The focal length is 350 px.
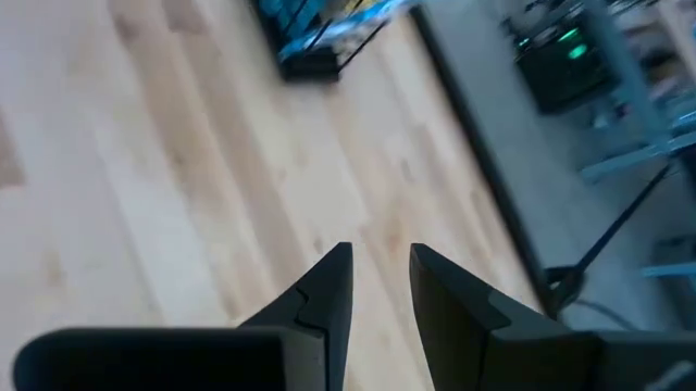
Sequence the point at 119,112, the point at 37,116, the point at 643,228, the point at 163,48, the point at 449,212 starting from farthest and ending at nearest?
the point at 643,228
the point at 449,212
the point at 163,48
the point at 119,112
the point at 37,116

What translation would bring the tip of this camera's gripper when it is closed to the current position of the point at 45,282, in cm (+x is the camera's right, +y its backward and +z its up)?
(-20.6, -11.6, -3.7)

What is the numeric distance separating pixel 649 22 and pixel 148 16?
3227 millimetres

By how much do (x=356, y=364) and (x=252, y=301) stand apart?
0.12m

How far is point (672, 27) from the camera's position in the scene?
222.4cm

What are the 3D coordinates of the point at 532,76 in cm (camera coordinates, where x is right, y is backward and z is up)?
(141.9, -267.9, 92.1)

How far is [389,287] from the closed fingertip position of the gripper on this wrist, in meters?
0.28

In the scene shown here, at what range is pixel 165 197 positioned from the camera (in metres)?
0.28

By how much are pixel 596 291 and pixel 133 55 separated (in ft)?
9.65

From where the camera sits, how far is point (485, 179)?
1.724 feet

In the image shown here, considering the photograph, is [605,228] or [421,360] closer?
[421,360]

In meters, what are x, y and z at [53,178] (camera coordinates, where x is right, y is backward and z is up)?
(-0.204, -0.243, 0.013)

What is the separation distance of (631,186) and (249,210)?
4.13 meters

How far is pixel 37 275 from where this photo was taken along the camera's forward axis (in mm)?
225

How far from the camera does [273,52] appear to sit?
37.3 cm

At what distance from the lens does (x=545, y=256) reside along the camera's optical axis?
218.2cm

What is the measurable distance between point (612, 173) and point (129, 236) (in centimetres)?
391.1

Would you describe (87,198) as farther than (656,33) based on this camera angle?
No

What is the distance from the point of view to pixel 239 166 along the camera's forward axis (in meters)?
0.32

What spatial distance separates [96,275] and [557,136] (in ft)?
10.38

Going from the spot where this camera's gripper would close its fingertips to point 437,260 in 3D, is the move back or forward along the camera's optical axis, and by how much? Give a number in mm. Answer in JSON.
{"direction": "back", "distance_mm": 18}

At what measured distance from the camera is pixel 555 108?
2.63 meters

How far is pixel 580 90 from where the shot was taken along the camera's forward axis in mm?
2500

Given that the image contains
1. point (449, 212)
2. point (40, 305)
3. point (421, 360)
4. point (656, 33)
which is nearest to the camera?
point (40, 305)

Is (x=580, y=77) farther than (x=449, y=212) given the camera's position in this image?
Yes

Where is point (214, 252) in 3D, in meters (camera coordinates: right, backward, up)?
(-0.109, -0.289, -0.046)

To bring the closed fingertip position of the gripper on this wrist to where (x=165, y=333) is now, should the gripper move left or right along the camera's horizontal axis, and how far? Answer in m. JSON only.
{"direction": "left", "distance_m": 0.029}
